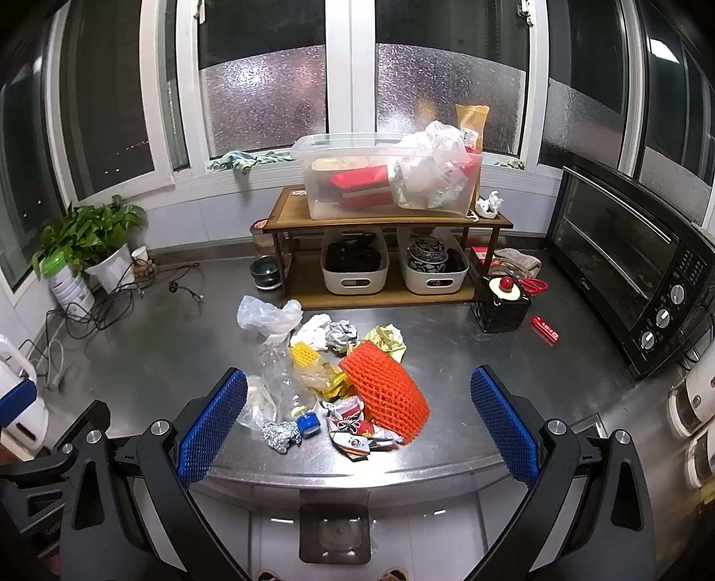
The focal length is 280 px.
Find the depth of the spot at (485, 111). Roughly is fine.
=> ~0.36 m.
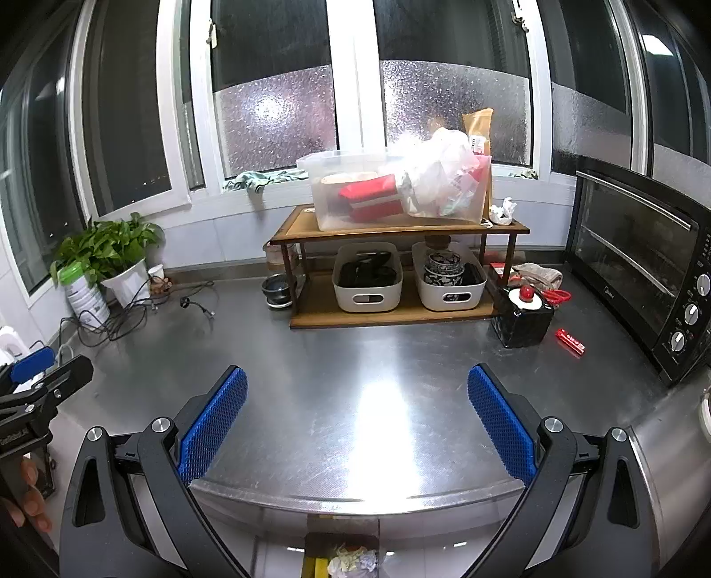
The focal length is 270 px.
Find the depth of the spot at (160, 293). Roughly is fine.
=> ~0.71 m.
